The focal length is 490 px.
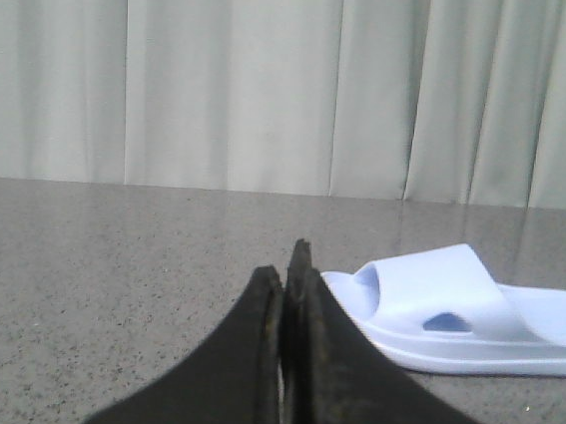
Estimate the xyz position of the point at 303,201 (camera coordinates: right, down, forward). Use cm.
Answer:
(3.2, -1.7, 73.5)

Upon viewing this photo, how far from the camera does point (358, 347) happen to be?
0.085 meters

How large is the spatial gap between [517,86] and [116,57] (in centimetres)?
59.3

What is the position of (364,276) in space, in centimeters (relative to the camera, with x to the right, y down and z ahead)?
(6.8, 5.3, 40.6)

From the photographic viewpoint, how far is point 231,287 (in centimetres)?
43.0

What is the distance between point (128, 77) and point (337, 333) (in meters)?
0.705

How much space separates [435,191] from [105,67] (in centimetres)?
53.0

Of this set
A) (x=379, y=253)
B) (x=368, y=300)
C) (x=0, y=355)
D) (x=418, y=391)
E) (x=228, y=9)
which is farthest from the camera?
(x=228, y=9)

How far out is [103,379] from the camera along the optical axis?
30.0 centimetres

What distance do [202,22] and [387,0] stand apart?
266 mm

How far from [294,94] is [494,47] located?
297mm

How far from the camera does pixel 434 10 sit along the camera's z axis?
669 mm

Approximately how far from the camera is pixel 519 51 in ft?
2.318

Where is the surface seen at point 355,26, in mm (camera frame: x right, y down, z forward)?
(104, -266, 692)

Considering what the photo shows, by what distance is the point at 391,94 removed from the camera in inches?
28.27

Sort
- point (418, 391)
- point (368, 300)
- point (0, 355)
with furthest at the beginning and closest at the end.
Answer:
point (368, 300) → point (0, 355) → point (418, 391)

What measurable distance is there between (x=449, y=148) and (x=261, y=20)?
33.9 cm

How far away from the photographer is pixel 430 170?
74.9 centimetres

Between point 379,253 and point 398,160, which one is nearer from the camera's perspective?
point 379,253

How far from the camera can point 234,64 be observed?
27.98 inches

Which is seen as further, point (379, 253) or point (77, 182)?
point (77, 182)

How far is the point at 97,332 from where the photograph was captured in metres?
0.349
